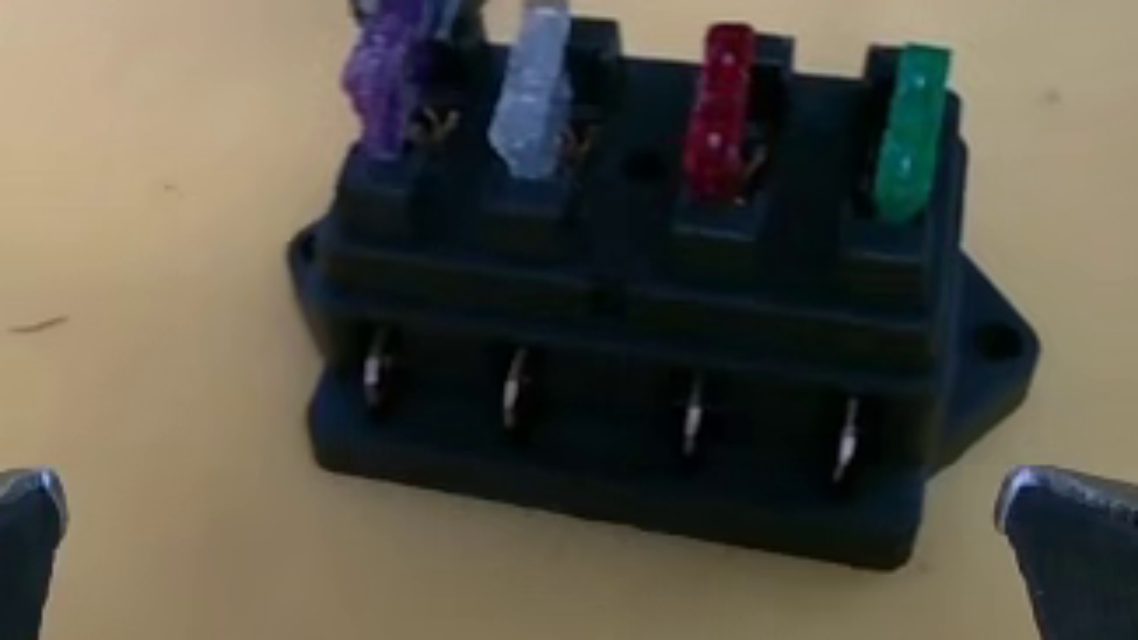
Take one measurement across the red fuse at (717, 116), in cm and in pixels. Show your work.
Physical size ~ 1.7 cm
Endpoints: (711, 201), (724, 27)
Apparent size = sqrt((724 - 711)**2 + (201 - 27)**2) = 174 px
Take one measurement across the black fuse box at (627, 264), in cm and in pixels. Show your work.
Physical size ~ 7.5 cm
Endpoints: (329, 213), (1029, 333)
Apparent size = sqrt((1029 - 329)**2 + (333 - 213)**2) = 710 px
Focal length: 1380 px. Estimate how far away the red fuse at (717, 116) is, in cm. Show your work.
Distance from the camera = focal length * physical size / apparent size = 1380 * 1.7 / 174 = 13.5 cm
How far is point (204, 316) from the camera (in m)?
0.17
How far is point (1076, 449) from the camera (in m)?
0.15
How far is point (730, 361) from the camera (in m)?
0.13
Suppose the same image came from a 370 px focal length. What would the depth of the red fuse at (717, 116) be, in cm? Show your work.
Distance from the camera = focal length * physical size / apparent size = 370 * 1.7 / 174 = 3.6 cm
